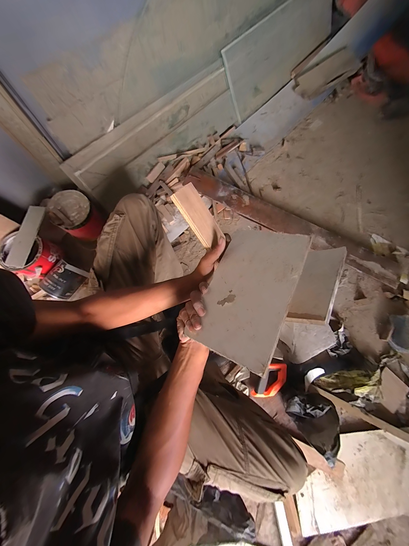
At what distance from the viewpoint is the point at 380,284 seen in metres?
0.84

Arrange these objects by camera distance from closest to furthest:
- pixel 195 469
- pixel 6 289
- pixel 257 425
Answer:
pixel 6 289
pixel 195 469
pixel 257 425

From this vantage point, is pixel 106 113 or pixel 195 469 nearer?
pixel 195 469

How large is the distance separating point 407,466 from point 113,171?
1.58 meters

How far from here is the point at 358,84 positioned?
1.14 m

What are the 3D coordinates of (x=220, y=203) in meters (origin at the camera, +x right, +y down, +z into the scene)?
(0.077, -0.327, 0.887)

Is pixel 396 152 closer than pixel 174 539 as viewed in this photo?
No

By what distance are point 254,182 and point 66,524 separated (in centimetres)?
112.3

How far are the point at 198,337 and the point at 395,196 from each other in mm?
1299

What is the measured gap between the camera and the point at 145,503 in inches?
10.73

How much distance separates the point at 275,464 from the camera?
1.360 ft

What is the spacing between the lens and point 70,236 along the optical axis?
31.86 inches

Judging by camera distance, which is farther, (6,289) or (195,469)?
(195,469)

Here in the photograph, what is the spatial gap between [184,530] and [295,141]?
1.63 meters

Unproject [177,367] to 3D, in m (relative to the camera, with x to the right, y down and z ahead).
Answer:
(-0.050, 0.174, 0.346)

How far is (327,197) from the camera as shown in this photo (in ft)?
3.20

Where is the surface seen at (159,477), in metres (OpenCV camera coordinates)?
(-0.072, 0.322, 0.296)

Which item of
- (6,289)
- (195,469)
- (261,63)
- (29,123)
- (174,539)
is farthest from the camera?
(261,63)

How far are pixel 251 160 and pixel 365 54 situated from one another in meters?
1.02

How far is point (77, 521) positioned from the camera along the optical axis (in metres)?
0.20

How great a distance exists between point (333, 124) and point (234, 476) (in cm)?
160.6

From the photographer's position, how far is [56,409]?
0.22 metres

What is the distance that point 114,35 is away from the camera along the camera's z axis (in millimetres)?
588
